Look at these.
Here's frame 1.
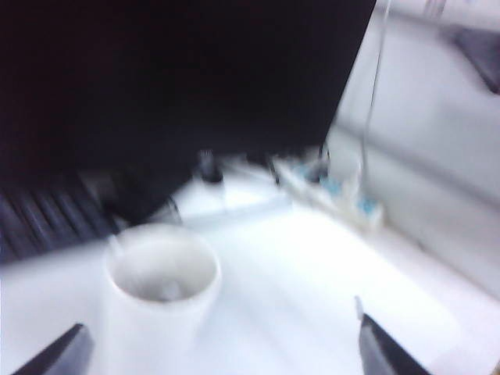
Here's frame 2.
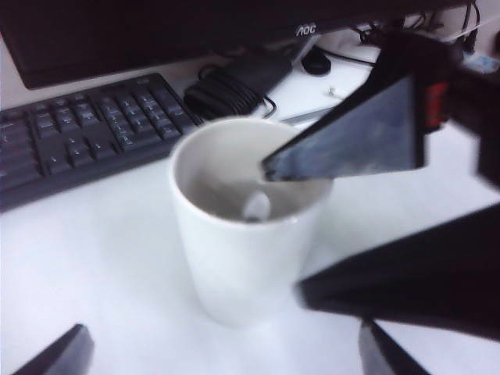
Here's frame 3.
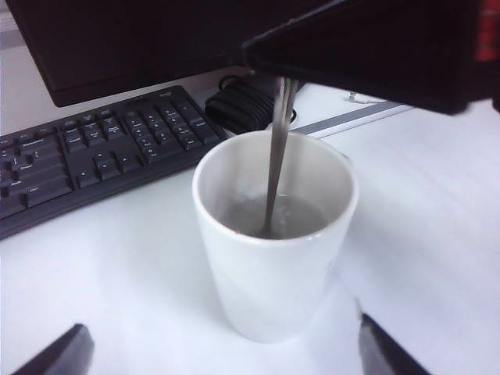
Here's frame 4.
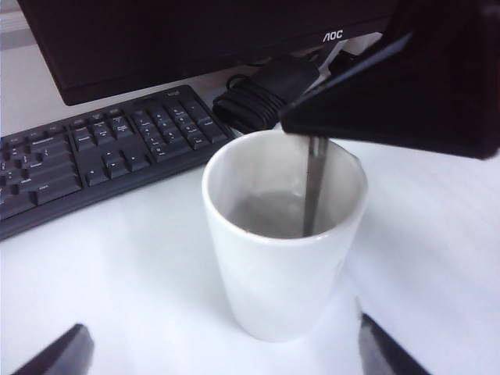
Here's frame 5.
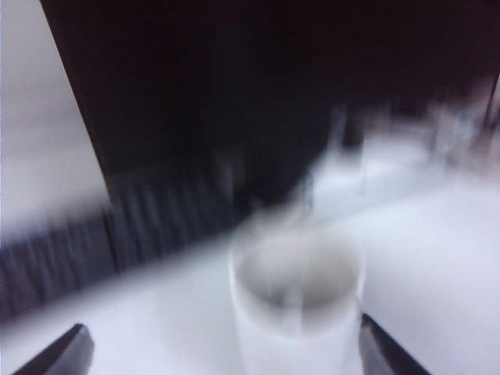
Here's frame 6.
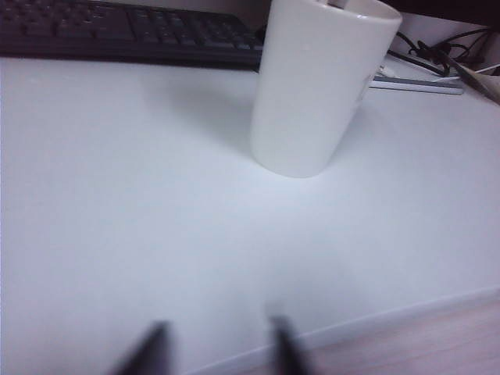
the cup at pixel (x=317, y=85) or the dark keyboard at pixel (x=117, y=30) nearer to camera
cup

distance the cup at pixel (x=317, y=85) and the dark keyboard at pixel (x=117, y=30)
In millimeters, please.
242

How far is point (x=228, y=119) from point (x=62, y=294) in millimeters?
201

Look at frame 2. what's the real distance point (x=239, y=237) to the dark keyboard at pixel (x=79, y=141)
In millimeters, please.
248

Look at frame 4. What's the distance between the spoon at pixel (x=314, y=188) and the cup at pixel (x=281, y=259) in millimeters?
63

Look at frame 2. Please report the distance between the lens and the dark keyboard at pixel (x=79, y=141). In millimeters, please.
331

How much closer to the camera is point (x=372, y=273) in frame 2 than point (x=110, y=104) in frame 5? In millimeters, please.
230

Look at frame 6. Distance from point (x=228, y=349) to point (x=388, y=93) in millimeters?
395

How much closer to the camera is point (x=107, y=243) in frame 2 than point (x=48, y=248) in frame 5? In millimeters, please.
103

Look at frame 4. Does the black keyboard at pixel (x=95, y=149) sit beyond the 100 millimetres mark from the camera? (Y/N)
Y

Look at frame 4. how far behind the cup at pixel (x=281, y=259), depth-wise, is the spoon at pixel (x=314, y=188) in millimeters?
50

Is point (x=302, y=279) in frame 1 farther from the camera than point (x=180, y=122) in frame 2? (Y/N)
Y

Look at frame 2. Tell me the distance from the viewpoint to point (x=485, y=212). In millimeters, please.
77

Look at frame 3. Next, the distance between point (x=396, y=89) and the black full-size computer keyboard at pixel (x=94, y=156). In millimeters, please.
297

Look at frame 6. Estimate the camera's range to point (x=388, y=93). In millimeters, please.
454

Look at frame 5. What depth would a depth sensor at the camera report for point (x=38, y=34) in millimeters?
304

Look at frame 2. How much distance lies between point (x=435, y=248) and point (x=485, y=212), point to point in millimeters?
13

